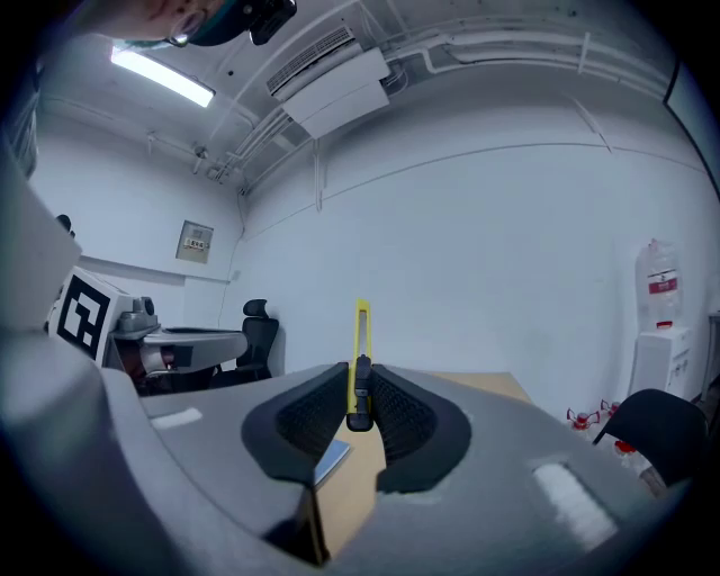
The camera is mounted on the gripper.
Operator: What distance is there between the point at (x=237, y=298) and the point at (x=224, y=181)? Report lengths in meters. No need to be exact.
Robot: 1.7 m
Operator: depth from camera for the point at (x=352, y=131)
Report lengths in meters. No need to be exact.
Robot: 1.4 m
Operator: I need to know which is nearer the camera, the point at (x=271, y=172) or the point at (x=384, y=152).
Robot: The point at (x=384, y=152)
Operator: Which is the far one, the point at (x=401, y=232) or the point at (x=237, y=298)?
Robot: The point at (x=237, y=298)
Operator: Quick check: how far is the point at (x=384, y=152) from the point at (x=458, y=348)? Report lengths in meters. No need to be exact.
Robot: 1.5 m
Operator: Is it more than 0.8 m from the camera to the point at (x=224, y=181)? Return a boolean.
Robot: True
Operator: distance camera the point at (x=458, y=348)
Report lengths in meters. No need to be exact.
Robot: 0.8 m
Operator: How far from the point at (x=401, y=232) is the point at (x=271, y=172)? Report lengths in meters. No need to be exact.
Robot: 2.1 m
